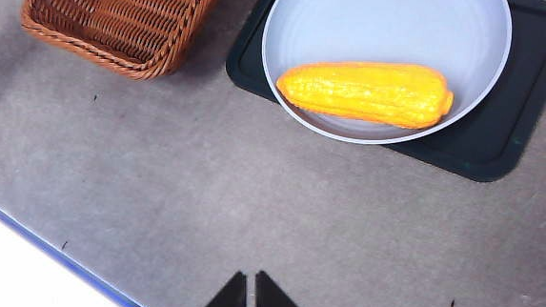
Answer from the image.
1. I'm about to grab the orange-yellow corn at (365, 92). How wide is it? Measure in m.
0.045 m
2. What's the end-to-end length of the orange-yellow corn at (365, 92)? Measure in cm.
14.0 cm
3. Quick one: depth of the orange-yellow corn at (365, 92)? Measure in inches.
13.0 in
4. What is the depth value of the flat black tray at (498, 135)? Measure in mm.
339 mm
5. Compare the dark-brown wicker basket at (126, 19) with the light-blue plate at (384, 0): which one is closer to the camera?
the light-blue plate
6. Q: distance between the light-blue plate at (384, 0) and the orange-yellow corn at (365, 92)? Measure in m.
0.123 m
